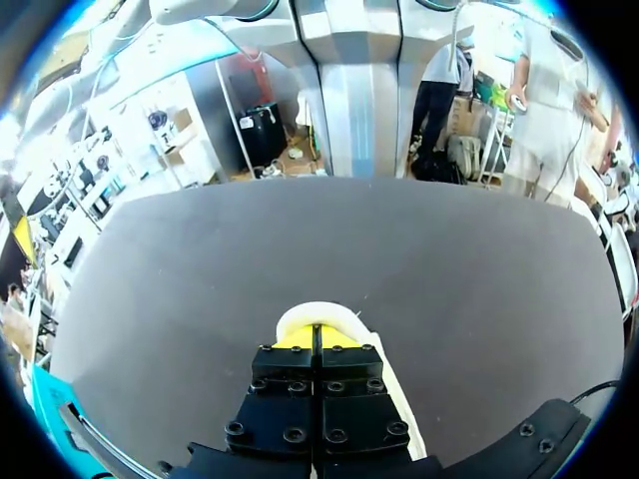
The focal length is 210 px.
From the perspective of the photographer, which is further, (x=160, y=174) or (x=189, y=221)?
(x=160, y=174)

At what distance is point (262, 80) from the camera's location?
1.612 metres

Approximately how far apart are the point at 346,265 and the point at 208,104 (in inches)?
73.70

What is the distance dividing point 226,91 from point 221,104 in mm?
298

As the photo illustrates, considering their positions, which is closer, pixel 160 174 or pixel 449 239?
pixel 449 239

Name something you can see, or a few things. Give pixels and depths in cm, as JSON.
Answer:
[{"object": "shoe", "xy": [318, 314], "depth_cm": 11.0}]

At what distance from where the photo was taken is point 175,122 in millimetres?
1949

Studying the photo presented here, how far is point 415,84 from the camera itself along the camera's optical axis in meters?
0.441

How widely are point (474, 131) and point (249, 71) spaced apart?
209.9 cm

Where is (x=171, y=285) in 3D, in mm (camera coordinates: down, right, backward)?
(67, -237, -278)

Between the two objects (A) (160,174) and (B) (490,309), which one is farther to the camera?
(A) (160,174)

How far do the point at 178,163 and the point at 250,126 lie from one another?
0.762 m

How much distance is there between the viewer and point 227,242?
0.316m

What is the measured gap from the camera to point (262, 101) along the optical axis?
179.9 cm

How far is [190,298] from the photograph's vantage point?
25.8 cm

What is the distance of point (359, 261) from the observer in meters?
0.260

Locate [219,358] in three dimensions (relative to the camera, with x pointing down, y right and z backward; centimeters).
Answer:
(13.3, -11.5, -20.1)

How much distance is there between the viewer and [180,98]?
6.249 ft
